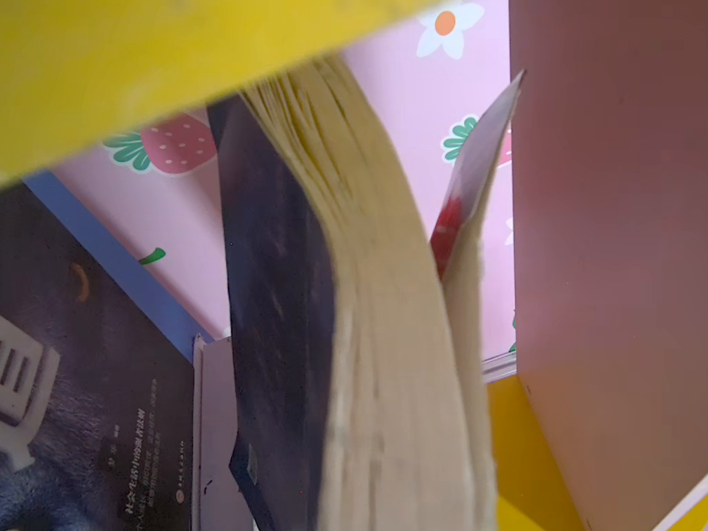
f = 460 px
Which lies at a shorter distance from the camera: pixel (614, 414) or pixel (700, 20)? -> Pretty sure it's pixel (700, 20).
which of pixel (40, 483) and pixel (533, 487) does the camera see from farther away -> I'd go with pixel (533, 487).
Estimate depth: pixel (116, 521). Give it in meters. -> I'd say 0.197 meters.
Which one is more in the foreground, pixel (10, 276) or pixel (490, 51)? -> Pixel (10, 276), by the look of it.
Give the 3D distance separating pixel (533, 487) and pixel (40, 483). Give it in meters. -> That's roughly 0.424 meters.
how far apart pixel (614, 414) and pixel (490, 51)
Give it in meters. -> 0.327 meters
